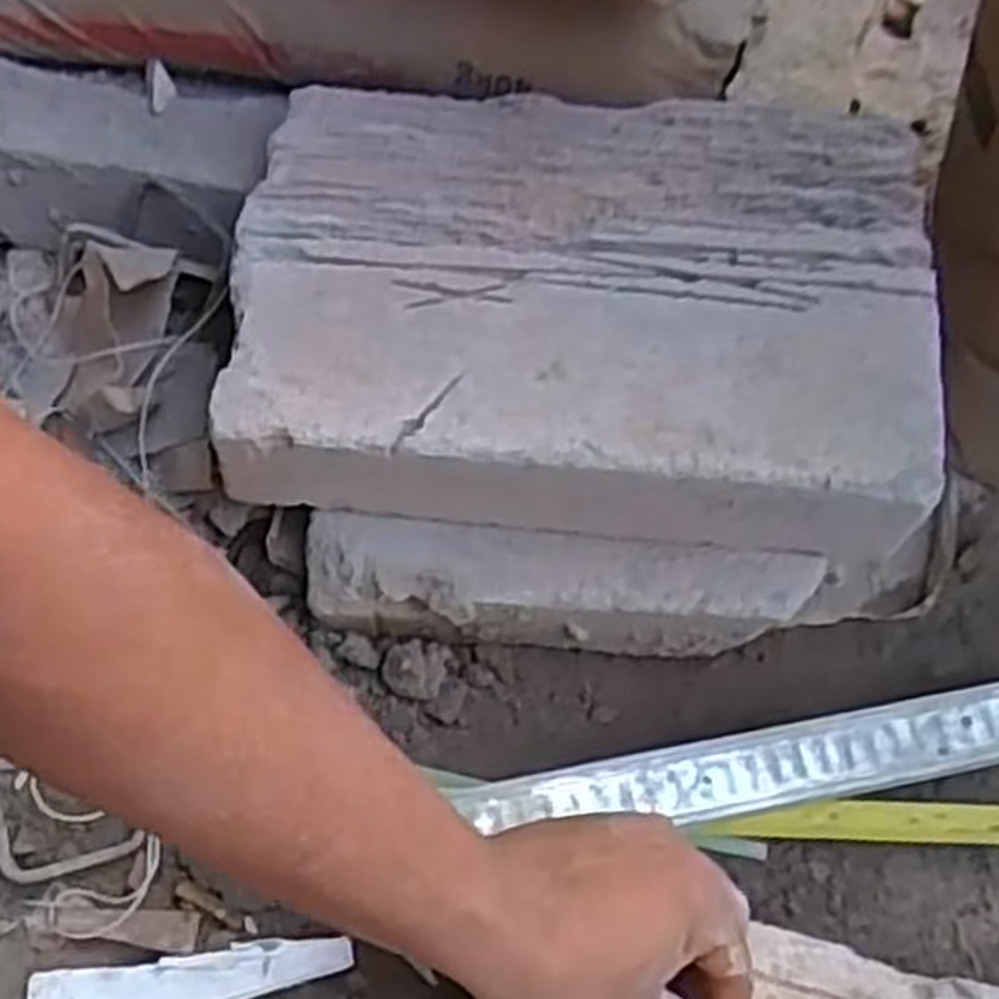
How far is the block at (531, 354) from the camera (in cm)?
55.0
